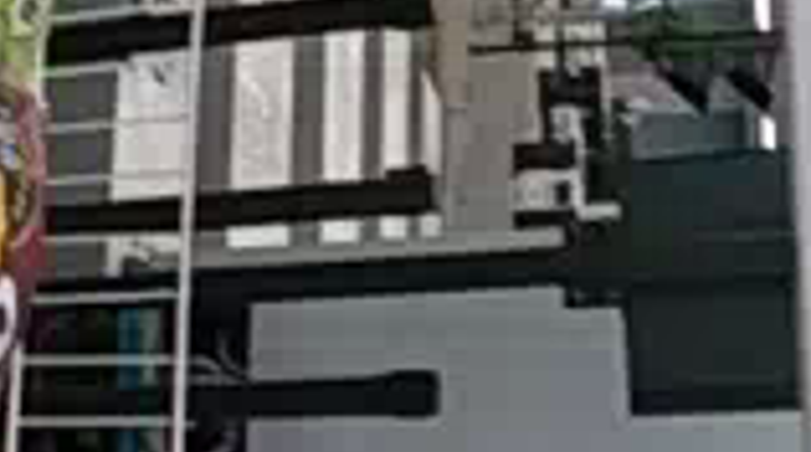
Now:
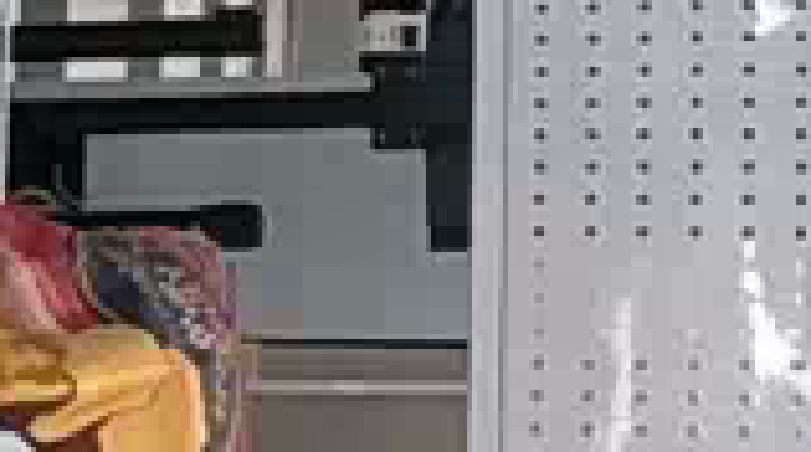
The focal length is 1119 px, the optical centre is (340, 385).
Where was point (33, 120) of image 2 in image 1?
[200, 290]
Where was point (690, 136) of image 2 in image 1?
out of view
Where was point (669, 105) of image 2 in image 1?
out of view
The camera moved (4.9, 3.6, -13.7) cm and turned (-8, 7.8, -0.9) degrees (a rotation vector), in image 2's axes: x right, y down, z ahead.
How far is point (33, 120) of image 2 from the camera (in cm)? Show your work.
Same point in image 1: (200, 290)
Lens distortion: small
With the camera's turn undone = (200, 290) rotated by (8, -7.8, 0.9) degrees = (39, 121)
Disparity in x = 39 - 33 = 6 px, too small to triangulate
Estimated depth ~ 162.9 cm
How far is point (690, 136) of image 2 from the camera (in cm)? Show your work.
Same point in image 1: out of view, so can't triangulate
Estimated depth ~ 54.6 cm
